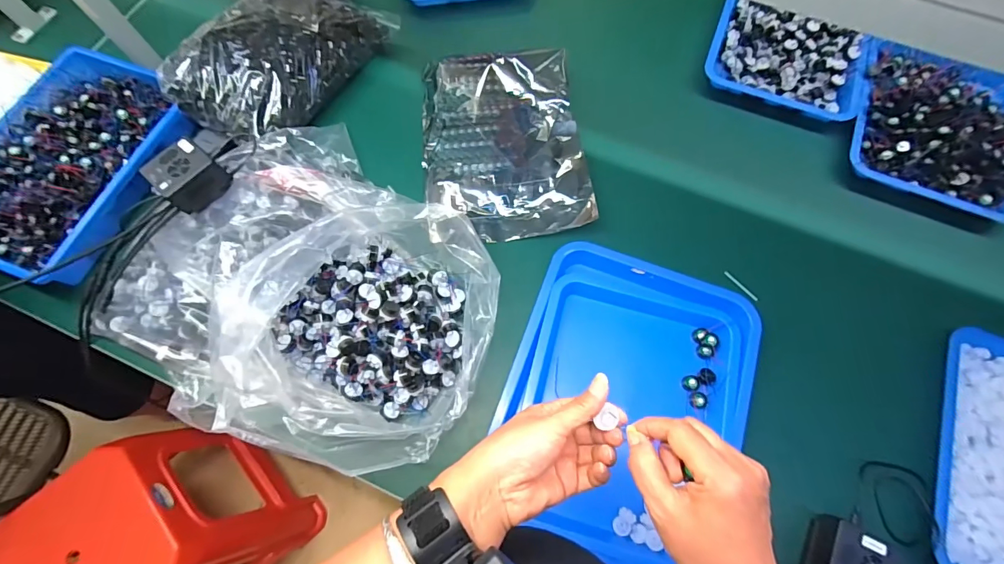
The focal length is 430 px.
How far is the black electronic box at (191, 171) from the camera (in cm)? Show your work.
Edge pixels: (161, 151), (212, 202)
True span ~ 9.8 cm
Span in the image = sqrt((212 - 161)**2 + (202 - 151)**2) = 72 px
Distance from the camera = focal length * true span / span in the image = 430 * 9.8 / 72 = 58.5 cm
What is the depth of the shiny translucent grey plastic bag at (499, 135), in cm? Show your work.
Edge pixels: (508, 53), (508, 242)
True span ~ 30.3 cm
Span in the image = 242 - 53 = 189 px
Distance from the camera = focal length * true span / span in the image = 430 * 30.3 / 189 = 68.9 cm
